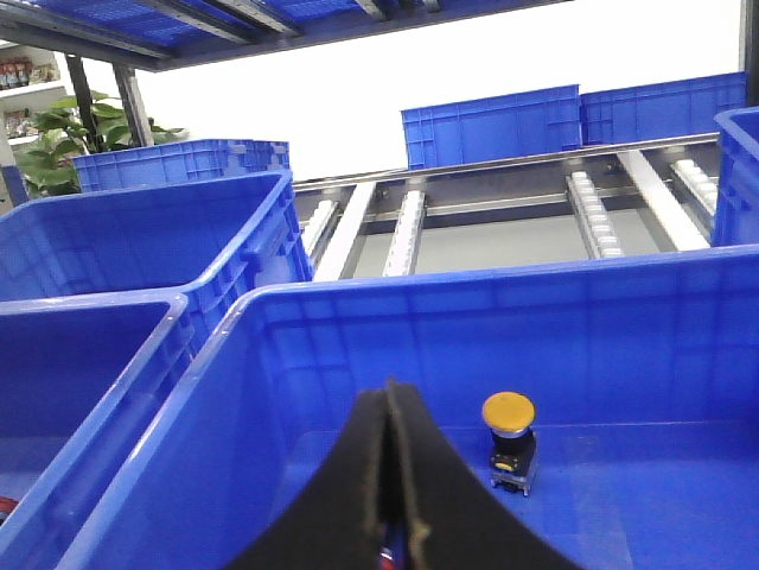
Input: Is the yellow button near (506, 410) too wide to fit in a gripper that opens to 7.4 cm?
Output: no
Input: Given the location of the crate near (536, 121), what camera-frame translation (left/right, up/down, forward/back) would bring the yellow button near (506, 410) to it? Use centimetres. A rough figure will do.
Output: right 29 cm, up 47 cm and forward 99 cm
